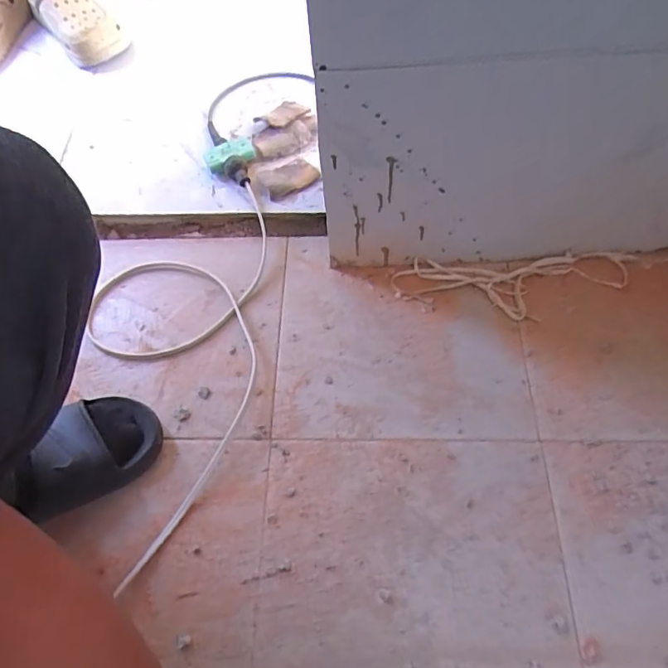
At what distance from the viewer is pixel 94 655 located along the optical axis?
23.9 centimetres

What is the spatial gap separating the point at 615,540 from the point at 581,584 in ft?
0.19

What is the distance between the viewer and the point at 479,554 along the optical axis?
50.8 cm

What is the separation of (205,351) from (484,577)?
0.41 meters

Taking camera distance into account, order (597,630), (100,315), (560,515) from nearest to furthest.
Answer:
(597,630)
(560,515)
(100,315)

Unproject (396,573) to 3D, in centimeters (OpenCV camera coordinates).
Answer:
(6.2, 23.6, 50.1)

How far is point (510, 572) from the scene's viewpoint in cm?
50.0

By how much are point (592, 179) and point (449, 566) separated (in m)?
0.46

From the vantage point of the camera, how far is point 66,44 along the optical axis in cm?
100.8

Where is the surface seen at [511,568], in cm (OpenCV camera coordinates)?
(17.6, 23.1, 50.2)

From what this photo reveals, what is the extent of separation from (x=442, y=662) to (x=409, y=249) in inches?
18.20

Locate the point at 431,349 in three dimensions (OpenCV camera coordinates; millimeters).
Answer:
(121, 19, 629)

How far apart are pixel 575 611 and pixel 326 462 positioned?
0.28 meters

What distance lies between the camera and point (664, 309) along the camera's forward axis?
644 mm

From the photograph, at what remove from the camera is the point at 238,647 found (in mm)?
474

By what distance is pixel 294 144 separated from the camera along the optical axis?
794mm

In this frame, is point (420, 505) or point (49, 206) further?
point (420, 505)

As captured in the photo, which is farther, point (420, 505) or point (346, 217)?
point (346, 217)

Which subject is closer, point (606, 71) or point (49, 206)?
point (49, 206)

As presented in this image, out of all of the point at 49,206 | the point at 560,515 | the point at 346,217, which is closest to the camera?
the point at 49,206

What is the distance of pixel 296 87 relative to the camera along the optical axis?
0.93 m

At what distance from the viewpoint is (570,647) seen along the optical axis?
46.4 centimetres

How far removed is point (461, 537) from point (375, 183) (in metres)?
0.39
